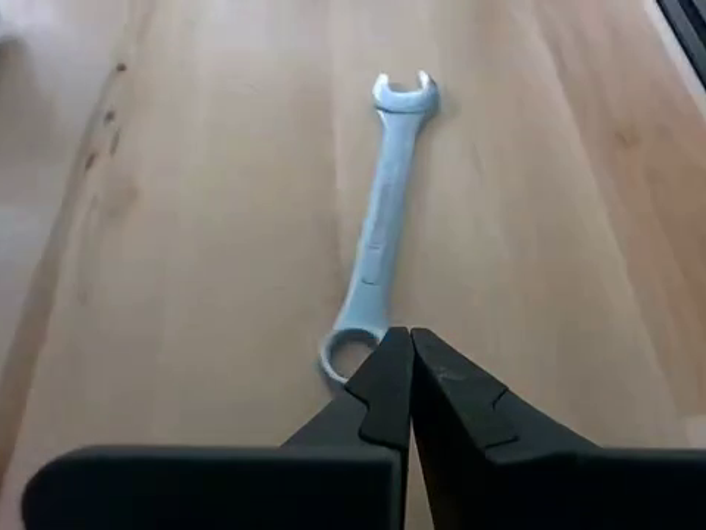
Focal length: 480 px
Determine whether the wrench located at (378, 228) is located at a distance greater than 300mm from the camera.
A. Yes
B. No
B
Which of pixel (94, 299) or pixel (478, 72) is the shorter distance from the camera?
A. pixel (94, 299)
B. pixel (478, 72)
A
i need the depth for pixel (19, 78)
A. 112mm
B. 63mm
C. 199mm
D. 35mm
C
